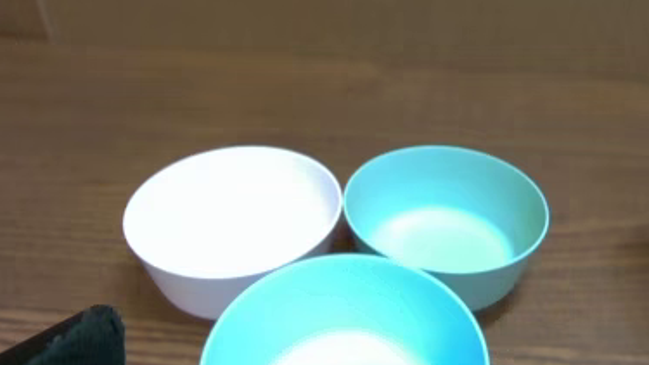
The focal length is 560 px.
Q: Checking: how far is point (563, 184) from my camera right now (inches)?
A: Approximately 16.3 in
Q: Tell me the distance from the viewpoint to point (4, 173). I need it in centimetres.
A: Approximately 45.5 cm
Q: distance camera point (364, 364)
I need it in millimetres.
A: Approximately 287 mm
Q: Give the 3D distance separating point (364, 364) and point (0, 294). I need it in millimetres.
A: Approximately 213 mm
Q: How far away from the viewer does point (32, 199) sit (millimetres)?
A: Approximately 426 mm
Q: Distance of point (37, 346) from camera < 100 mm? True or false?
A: True
